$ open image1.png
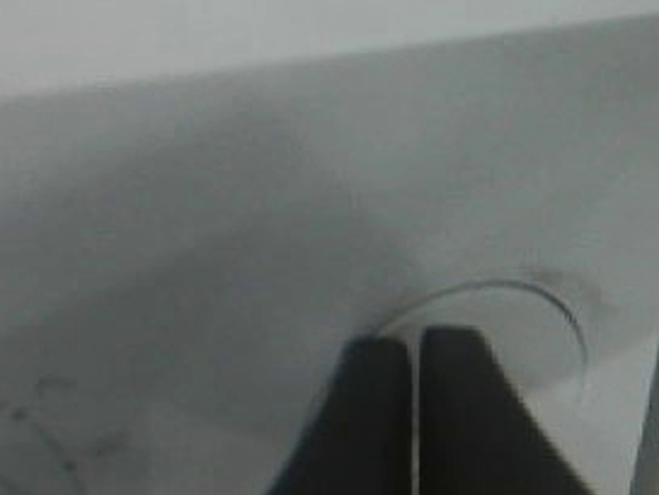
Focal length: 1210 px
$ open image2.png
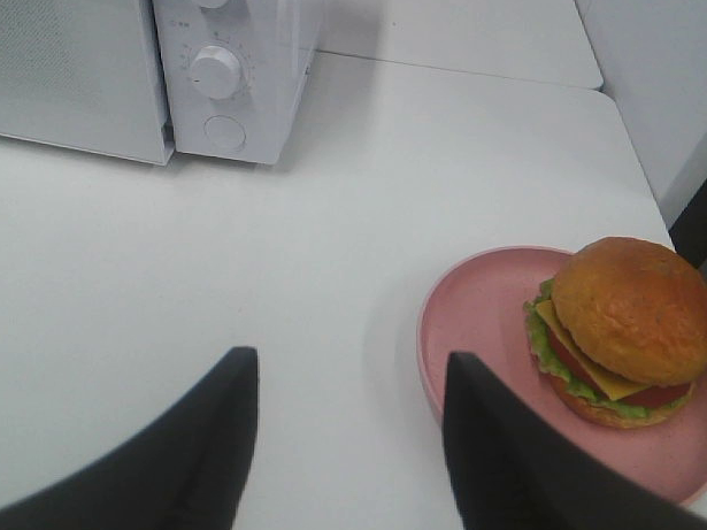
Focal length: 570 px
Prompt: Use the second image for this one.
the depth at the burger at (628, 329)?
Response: 33.5 centimetres.

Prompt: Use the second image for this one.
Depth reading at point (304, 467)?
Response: 35.4 centimetres.

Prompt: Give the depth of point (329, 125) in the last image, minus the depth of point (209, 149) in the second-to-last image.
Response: 47.5 centimetres.

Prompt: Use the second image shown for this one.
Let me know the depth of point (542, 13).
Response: 75.6 centimetres.

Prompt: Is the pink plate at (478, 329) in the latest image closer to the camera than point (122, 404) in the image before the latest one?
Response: No.

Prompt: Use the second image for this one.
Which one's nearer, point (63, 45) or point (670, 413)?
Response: Point (670, 413).

